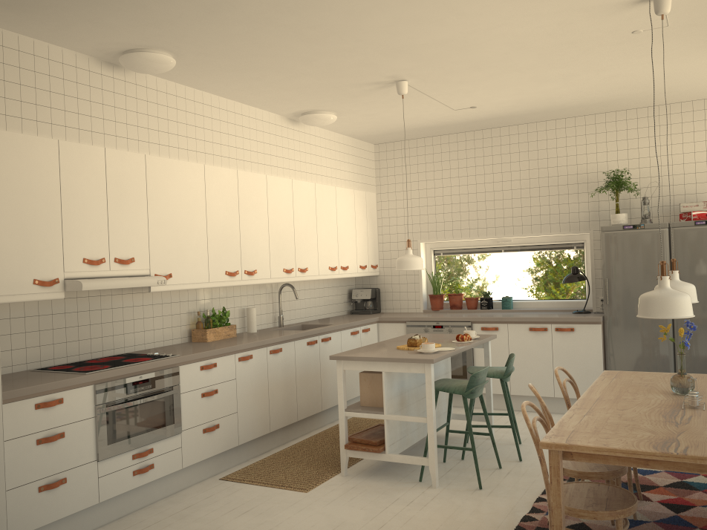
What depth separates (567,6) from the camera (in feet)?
12.1

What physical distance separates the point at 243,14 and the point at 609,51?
2536mm

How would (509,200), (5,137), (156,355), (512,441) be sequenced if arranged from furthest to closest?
(509,200)
(512,441)
(156,355)
(5,137)

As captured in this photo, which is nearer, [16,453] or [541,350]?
[16,453]

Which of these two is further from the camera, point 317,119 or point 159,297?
point 317,119

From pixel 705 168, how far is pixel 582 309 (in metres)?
1.73

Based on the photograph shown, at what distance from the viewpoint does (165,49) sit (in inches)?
163

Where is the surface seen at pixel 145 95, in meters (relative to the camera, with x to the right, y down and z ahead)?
(-1.45, -1.18, 4.61)

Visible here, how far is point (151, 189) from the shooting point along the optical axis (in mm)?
4620

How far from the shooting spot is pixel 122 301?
4.78 meters

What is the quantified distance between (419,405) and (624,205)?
302 centimetres

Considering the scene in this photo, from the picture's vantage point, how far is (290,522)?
3.89 m

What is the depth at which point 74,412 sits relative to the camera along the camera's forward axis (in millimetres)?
3744

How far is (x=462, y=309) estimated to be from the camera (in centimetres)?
731

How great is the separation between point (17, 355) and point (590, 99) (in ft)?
16.4

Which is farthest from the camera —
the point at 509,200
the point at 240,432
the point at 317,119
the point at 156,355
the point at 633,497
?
the point at 509,200

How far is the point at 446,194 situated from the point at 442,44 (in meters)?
3.13

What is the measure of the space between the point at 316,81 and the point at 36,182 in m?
2.14

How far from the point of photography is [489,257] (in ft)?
23.8

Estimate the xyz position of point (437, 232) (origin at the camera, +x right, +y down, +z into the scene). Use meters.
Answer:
(0.93, -0.36, 7.34)

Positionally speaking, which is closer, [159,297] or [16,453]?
[16,453]

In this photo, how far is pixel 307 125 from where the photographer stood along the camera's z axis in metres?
6.44

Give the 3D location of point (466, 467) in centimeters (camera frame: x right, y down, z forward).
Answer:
(82, 147, 477)
